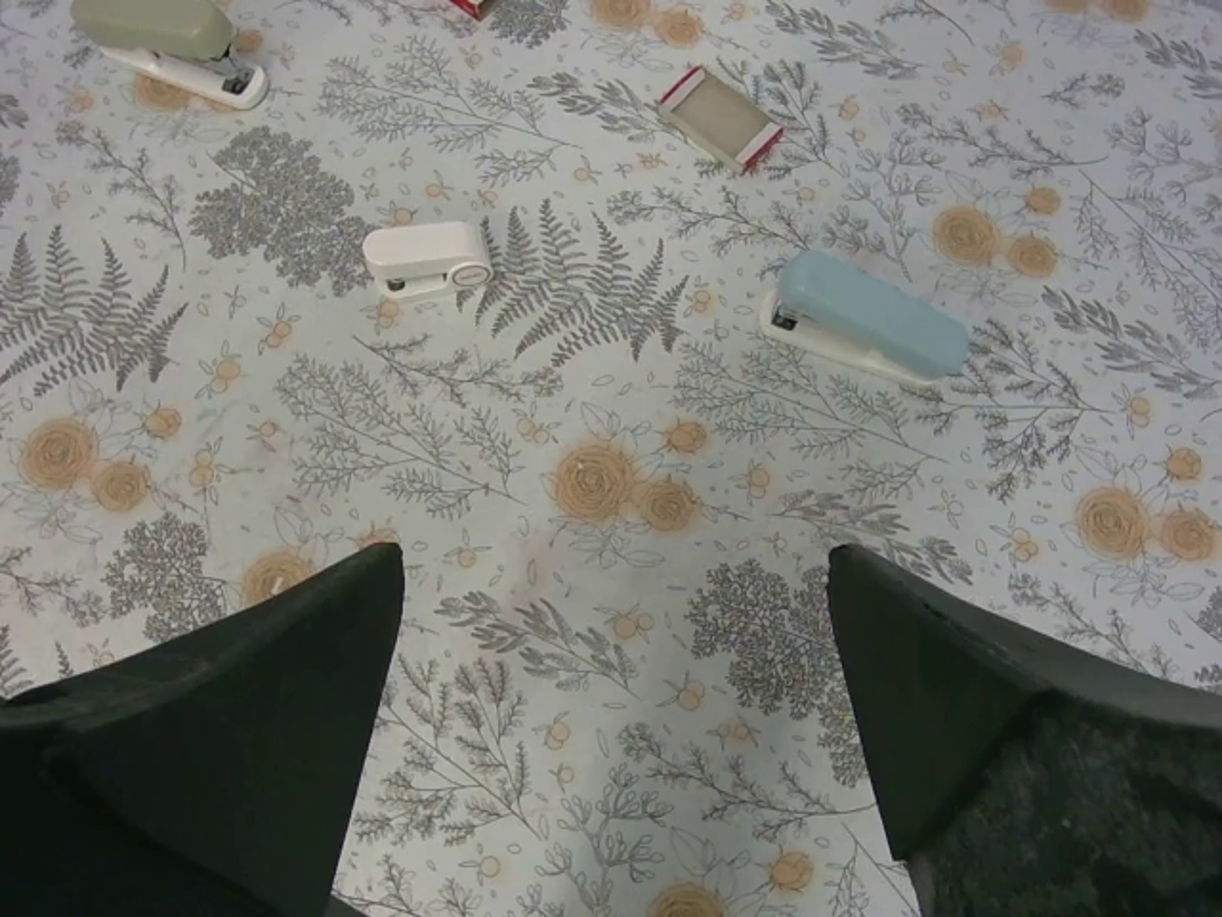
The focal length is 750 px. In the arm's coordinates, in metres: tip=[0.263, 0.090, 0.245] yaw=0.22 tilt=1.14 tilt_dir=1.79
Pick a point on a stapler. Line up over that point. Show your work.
Stapler: pixel (829, 310)
Going straight down, the gripper lands at: (616, 628)
Offset right in the image ≈ 0.106 m
Offset up in the image ≈ 0.154 m
Image right, in the arm's axes = (cos(yaw), sin(yaw)) = (cos(0.22), sin(0.22)) = (0.976, 0.218)
Image up, in the arm's axes = (-sin(yaw), cos(yaw)) = (-0.218, 0.976)
Move = offset right × image right + offset up × image up = 0.106 × (0.976, 0.218) + 0.154 × (-0.218, 0.976) = (0.070, 0.173) m
New position = tip + move = (0.263, 0.090) + (0.070, 0.173) = (0.333, 0.263) m
Distance to move = √(0.070² + 0.173²) = 0.187 m
Lined up to begin with (within 0.02 m)? 0.187 ≥ 0.02, so no
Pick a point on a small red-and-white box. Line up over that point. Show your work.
Small red-and-white box: pixel (701, 106)
Going straight down, the gripper lands at: (616, 628)
Offset right in the image ≈ 0.052 m
Offset up in the image ≈ 0.313 m
Image right, in the arm's axes = (cos(yaw), sin(yaw)) = (cos(0.22), sin(0.22)) = (0.976, 0.218)
Image up, in the arm's axes = (-sin(yaw), cos(yaw)) = (-0.218, 0.976)
Move = offset right × image right + offset up × image up = 0.052 × (0.976, 0.218) + 0.313 × (-0.218, 0.976) = (-0.017, 0.317) m
New position = tip + move = (0.263, 0.090) + (-0.017, 0.317) = (0.246, 0.407) m
Distance to move = √((-0.017)² + 0.317²) = 0.317 m
Lined up to begin with (within 0.02 m)? 0.317 ≥ 0.02, so no
